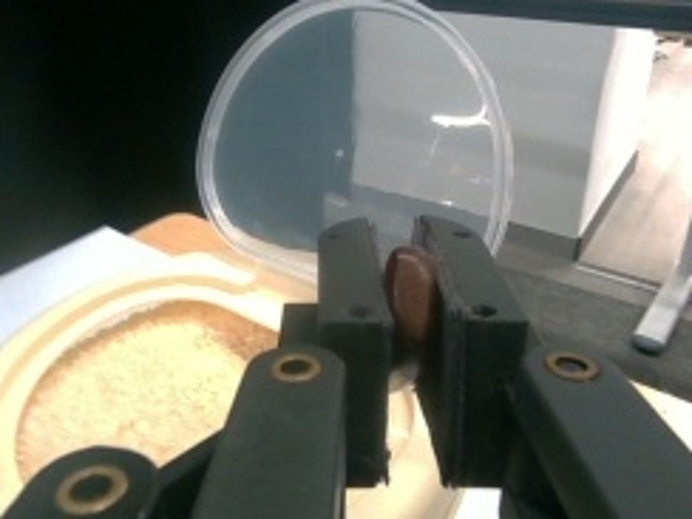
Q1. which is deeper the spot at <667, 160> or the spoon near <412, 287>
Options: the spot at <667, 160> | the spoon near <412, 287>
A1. the spot at <667, 160>

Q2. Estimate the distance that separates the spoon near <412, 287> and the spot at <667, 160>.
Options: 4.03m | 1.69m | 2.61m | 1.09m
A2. 2.61m

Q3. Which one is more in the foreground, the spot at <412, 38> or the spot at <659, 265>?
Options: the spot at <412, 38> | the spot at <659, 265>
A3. the spot at <412, 38>

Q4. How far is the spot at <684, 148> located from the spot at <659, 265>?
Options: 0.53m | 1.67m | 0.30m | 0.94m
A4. 0.94m

